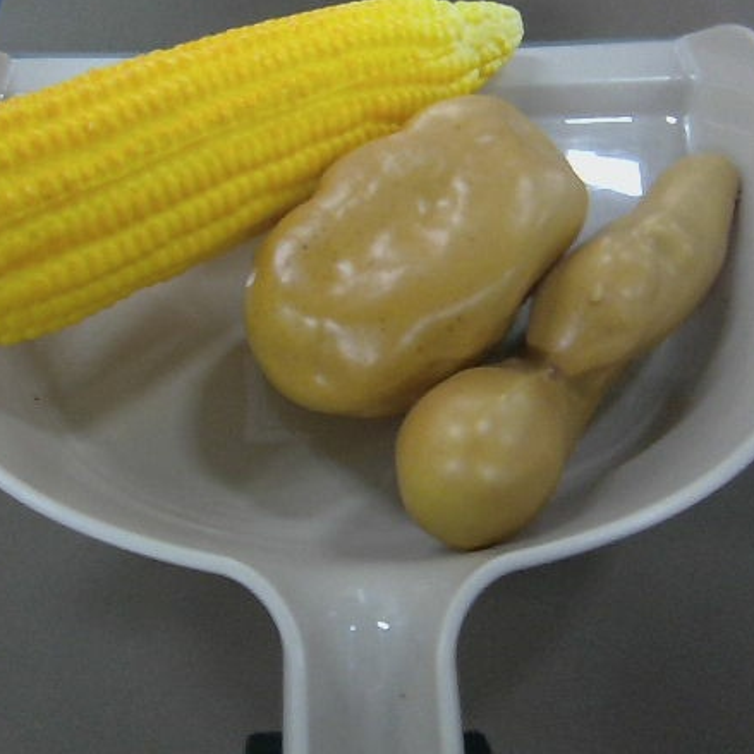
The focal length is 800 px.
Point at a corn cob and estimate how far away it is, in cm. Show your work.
Location: (66, 196)
Endpoints: (104, 67), (177, 272)
Span in the image = sqrt((177 - 104)**2 + (272 - 67)**2) = 218 px
Physical span ~ 4.8 cm
Depth = focal length * physical span / span in the image = 800 * 4.8 / 218 = 17.6 cm
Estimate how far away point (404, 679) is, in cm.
14.1
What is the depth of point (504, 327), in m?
0.180
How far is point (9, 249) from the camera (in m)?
0.166
